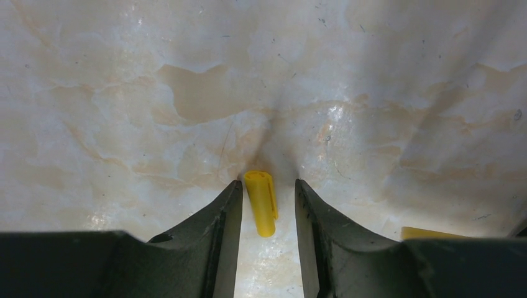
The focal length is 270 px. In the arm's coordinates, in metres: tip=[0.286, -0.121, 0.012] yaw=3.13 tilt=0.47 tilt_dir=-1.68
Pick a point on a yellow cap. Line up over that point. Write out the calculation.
Yellow cap: at (258, 179)
Going straight down, the gripper lands at: (267, 183)
Gap right in the picture: about -0.005 m
Gap up in the picture: about 0.005 m
Picture right, in the arm's axes = (cos(yaw), sin(yaw)) = (cos(3.13), sin(3.13)) = (-1.000, 0.012)
Picture up, in the arm's axes = (-sin(yaw), cos(yaw)) = (-0.012, -1.000)
Move = gap right * picture right + gap up * picture up = -0.005 * (-1.000, 0.012) + 0.005 * (-0.012, -1.000) = (0.005, -0.005) m
Goal = tip + move = (0.286, -0.121) + (0.005, -0.005) = (0.291, -0.126) m
Length of the move = sqrt(0.005^2 + (-0.005)^2) = 0.007 m
Lined up before the move (within 0.02 m)? 0.007 < 0.02, so yes
